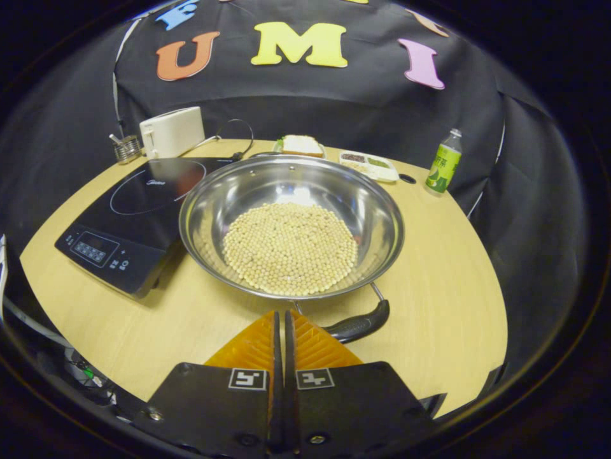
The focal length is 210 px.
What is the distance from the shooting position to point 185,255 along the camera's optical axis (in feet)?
0.808

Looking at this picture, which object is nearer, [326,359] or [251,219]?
[326,359]

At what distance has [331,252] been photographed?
267 millimetres

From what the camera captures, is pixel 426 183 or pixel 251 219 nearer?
pixel 251 219

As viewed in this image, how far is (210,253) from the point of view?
21.4 centimetres

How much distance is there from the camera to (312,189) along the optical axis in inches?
13.36

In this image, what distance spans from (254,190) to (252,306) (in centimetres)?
20.4

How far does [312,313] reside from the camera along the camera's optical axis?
212 mm

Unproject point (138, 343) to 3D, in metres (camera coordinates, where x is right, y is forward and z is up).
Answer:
(-0.184, 0.137, -0.148)

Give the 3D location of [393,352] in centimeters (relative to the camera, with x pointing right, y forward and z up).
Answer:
(10.6, 17.6, -15.5)

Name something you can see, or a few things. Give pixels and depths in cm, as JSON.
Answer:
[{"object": "pot", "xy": [290, 223], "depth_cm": 30.0}, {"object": "desk", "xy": [443, 305], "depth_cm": 22.6}, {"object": "induction cooktop", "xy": [138, 217], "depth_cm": 22.6}]

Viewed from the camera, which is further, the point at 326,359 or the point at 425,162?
the point at 425,162

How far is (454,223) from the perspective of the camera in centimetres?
38.3

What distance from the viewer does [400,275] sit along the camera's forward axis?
0.870ft

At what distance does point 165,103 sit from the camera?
54.2 centimetres

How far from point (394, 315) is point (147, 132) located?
2.290 ft

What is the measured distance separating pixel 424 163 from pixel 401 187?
435mm

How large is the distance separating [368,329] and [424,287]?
169 mm
